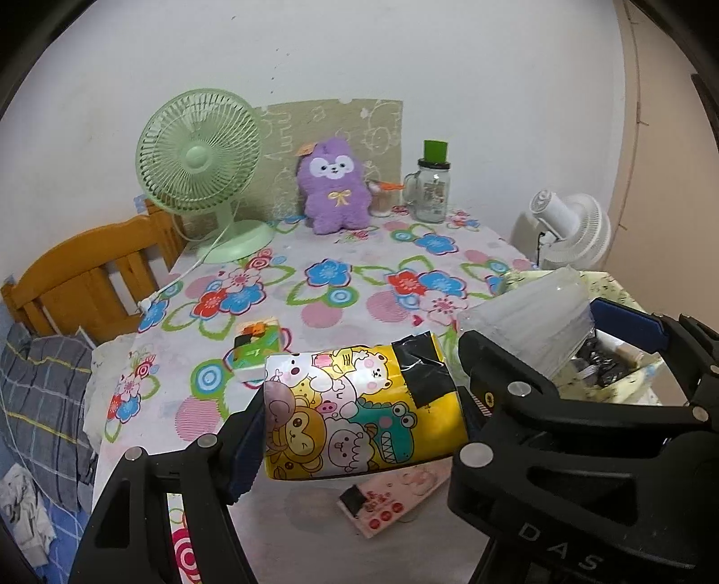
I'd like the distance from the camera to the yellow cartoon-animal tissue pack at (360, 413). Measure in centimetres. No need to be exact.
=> Maybe 9cm.
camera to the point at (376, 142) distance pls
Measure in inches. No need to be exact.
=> Estimated at 22in.
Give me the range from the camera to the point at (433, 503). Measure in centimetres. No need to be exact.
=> Depth: 18cm.
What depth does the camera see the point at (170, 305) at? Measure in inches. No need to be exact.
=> It's roughly 15in from the lens.
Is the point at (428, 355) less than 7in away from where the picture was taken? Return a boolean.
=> true
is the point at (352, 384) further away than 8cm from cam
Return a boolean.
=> true
